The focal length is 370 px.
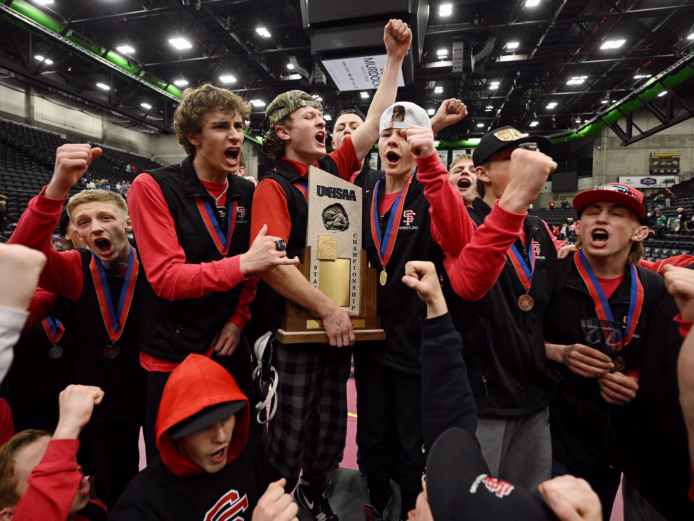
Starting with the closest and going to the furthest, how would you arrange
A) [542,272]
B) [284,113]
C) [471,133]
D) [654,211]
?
[542,272] < [284,113] < [654,211] < [471,133]

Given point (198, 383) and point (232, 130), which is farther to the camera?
point (232, 130)

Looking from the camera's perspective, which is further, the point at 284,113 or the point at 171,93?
the point at 171,93

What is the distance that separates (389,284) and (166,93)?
1642 centimetres

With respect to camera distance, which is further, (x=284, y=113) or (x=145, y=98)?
(x=145, y=98)

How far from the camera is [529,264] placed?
153 centimetres

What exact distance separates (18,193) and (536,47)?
16246 mm

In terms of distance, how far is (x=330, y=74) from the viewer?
475 centimetres

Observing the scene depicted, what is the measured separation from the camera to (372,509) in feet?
6.08

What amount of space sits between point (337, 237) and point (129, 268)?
1048 millimetres

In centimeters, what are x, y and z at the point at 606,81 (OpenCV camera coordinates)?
(1103, -761, 1589)

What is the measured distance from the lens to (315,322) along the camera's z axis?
5.16ft

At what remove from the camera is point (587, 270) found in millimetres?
1584

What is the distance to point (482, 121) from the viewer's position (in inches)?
822

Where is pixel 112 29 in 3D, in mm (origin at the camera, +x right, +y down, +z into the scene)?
(-7646, -7510, 11723)

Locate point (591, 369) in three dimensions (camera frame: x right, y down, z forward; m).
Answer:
(0.92, 0.41, 1.41)

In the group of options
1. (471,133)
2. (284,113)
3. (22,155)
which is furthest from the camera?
(471,133)

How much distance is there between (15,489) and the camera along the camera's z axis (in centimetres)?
121

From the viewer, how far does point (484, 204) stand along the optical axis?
5.39 ft

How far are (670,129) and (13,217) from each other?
2842 cm

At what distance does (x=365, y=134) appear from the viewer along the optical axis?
2.10 meters

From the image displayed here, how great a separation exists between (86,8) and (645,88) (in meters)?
19.5

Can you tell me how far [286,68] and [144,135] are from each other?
1408cm
